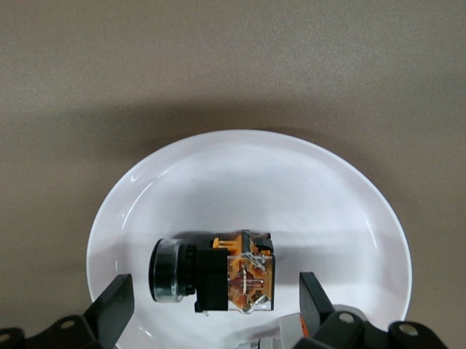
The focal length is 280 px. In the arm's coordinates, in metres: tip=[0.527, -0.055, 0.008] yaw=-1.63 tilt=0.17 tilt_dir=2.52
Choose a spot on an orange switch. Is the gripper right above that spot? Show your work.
Orange switch: pixel (215, 273)
Spot straight below the gripper: (216, 277)
Error right in the image ~ 0.001 m
Error up in the image ~ 0.008 m
Image right, in the arm's axes = (cos(yaw), sin(yaw)) = (cos(-1.63), sin(-1.63)) = (-0.059, -0.998)
Image up, in the arm's axes = (-sin(yaw), cos(yaw)) = (0.998, -0.059)
Move = error right * image right + error up * image up = 0.001 * (-0.059, -0.998) + 0.008 * (0.998, -0.059) = (0.008, -0.001) m
Target = tip + move = (0.527, -0.055) + (0.008, -0.001) = (0.535, -0.056) m
Distance to move = sqrt(0.008**2 + (-0.001)**2) = 0.008 m
Lined up (within 0.02 m)? 0.008 < 0.02, so yes
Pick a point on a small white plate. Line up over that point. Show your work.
Small white plate: pixel (255, 175)
Spot straight below the gripper: (216, 277)
Error right in the image ~ 0.022 m
Error up in the image ~ 0.057 m
Image right, in the arm's axes = (cos(yaw), sin(yaw)) = (cos(-1.63), sin(-1.63)) = (-0.059, -0.998)
Image up, in the arm's axes = (-sin(yaw), cos(yaw)) = (0.998, -0.059)
Move = error right * image right + error up * image up = 0.022 * (-0.059, -0.998) + 0.057 * (0.998, -0.059) = (0.056, -0.025) m
Target = tip + move = (0.527, -0.055) + (0.056, -0.025) = (0.583, -0.080) m
Distance to move = sqrt(0.056**2 + (-0.025)**2) = 0.061 m
Lined up before moving (within 0.02 m)? 0.061 >= 0.02, so no
